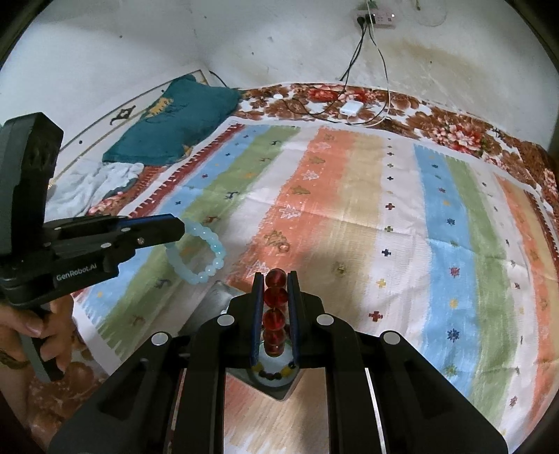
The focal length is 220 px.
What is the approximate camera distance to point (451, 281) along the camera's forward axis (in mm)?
267

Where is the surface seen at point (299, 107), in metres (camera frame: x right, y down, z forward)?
(0.088, -0.517, 0.806)

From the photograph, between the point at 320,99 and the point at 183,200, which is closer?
the point at 183,200

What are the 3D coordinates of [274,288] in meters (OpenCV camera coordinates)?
(-0.002, 0.032, 0.113)

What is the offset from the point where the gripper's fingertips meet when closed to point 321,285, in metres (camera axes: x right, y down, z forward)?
(0.063, 0.048, 0.181)

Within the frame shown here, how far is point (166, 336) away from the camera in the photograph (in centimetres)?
6.3

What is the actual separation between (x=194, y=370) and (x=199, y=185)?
20.85 inches

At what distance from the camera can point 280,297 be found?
0.366 ft

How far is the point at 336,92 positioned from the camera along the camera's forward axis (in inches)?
32.29

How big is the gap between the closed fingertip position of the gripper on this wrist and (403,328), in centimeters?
22.4

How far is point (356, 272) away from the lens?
1.033ft

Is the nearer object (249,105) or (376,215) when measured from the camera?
(376,215)

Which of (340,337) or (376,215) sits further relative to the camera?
(376,215)

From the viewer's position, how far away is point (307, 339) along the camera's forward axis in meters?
0.07

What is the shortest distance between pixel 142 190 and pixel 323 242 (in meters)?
0.55

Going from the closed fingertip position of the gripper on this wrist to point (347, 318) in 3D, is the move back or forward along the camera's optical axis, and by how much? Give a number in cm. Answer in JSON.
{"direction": "forward", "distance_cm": 13.6}

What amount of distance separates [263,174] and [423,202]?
38.5 cm

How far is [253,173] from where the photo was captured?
1.721ft

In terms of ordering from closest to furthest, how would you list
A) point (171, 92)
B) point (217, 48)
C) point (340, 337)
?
point (340, 337)
point (171, 92)
point (217, 48)

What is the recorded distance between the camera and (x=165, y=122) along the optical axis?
68.2 cm

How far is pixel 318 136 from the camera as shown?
2.032 feet

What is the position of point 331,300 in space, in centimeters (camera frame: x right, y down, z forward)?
(7.6, 10.3, 29.0)

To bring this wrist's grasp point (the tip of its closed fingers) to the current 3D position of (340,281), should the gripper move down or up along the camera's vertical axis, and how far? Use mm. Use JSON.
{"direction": "down", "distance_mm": 43}

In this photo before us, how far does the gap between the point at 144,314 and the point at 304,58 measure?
1.14m

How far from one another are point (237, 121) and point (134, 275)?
70.9 cm

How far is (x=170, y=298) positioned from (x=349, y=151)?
21.88 inches

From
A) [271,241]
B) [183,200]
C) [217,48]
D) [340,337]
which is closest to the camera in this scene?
[340,337]
